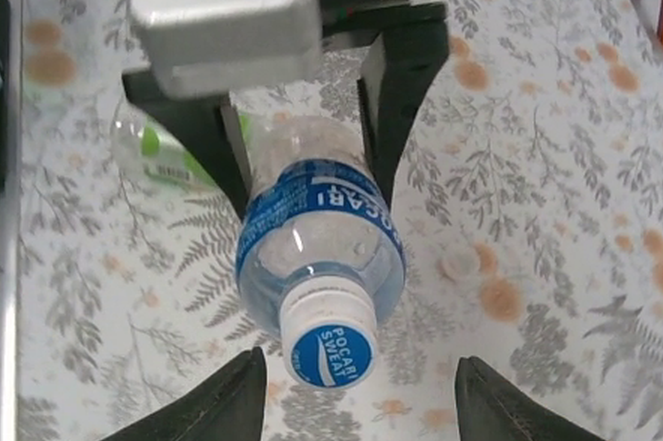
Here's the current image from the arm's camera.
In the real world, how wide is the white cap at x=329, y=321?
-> 2.8 centimeters
